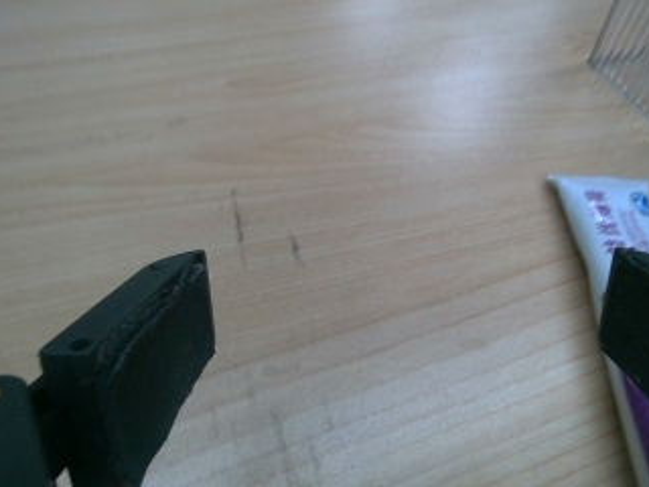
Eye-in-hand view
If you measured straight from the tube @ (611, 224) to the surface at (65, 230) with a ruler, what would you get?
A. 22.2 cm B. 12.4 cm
A. 22.2 cm
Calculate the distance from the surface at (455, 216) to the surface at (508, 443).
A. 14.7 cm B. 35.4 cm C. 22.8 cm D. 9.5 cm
D. 9.5 cm
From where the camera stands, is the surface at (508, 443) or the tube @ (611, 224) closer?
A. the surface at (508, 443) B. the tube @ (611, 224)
A. the surface at (508, 443)
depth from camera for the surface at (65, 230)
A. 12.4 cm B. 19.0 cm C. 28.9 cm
B. 19.0 cm
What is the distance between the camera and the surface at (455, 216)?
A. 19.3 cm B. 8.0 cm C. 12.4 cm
A. 19.3 cm
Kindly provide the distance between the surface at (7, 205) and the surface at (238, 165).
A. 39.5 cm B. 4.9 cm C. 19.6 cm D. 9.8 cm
D. 9.8 cm
